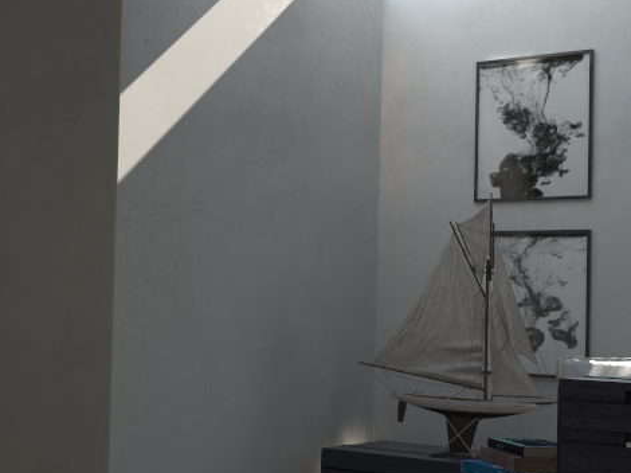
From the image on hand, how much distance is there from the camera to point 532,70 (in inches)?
194

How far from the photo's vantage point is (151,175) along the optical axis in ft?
12.6

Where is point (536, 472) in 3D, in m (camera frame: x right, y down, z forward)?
(0.48, 0.53, 2.72)

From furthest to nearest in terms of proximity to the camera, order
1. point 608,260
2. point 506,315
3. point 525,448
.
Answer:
point 608,260, point 506,315, point 525,448

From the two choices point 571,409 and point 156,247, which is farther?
point 156,247

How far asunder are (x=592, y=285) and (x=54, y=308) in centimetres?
215

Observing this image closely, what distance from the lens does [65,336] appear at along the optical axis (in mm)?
3738

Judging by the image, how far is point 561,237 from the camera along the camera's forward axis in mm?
4825

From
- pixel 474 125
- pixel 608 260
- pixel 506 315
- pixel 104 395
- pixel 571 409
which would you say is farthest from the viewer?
pixel 474 125

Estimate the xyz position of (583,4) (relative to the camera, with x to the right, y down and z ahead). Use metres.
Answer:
(1.04, -0.90, 4.86)

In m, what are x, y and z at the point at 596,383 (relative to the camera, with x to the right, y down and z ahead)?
(0.53, 0.29, 2.36)

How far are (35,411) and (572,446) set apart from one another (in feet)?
6.59

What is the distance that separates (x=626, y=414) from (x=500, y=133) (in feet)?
9.08

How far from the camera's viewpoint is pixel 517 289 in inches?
193

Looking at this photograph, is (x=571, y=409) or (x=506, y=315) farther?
(x=506, y=315)

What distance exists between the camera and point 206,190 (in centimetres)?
410

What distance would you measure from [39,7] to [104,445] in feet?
4.85

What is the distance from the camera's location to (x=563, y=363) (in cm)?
368

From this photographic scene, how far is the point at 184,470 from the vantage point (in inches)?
156

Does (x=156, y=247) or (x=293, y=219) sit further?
(x=293, y=219)

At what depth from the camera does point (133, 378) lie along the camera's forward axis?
3.73 m

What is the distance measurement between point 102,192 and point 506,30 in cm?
207

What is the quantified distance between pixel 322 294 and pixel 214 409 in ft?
2.84
